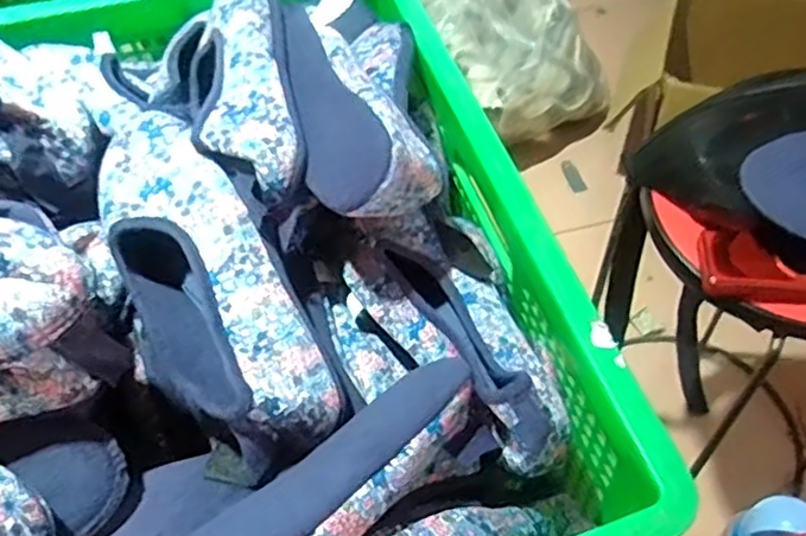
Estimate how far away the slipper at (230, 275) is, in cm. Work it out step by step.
Edge pixels: (126, 120), (279, 469)
Physical size across the view ≈ 25.8 cm
Size in pixels = √((279 - 126)² + (469 - 120)²) = 381 px
Focal length ≈ 730 px
Distance = focal length × physical size / size in pixels = 730 × 25.8 / 381 = 49.4 cm
